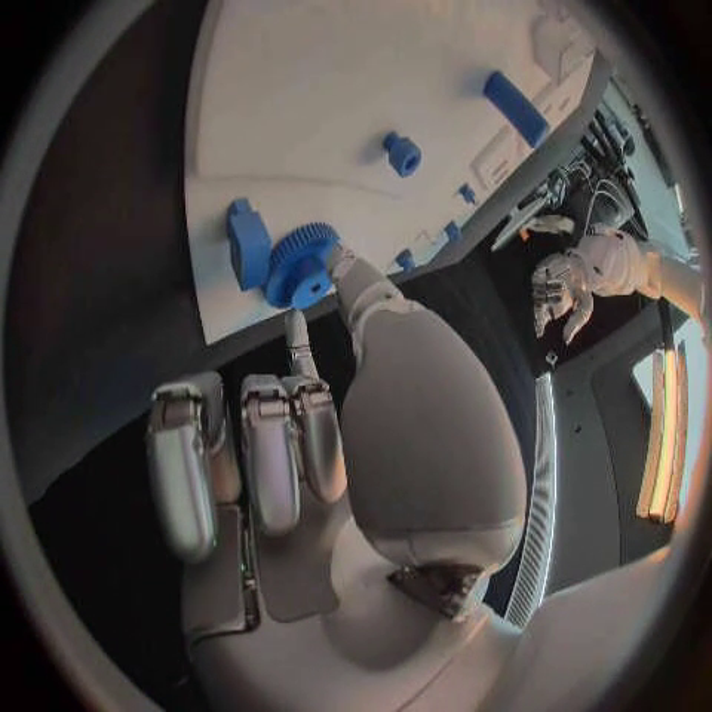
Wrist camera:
[request] Compared with the small blue block at pixel x=248, y=244, is the spot at x=316, y=266 closer to the camera?
[reply] no
[request] In this picture, how far from the camera is the blue gear at pixel x=304, y=266? Round it. Reply in plain English.
[reply] The camera is 11 centimeters from the blue gear at pixel x=304, y=266.
[request] Which is farther out, the spot at x=224, y=306 or the spot at x=376, y=138? Reply in plain English.
[reply] The spot at x=224, y=306 is the more distant one.
[request] Now find how far the blue gear at pixel x=304, y=266 is from the spot at x=337, y=199. Round it. Reply in plain English.
[reply] 4 centimeters
[request] How far does the spot at x=239, y=211 lie from the point of view of this shot? Round it. Reply in plain English.
[reply] Looks like 6 centimeters.
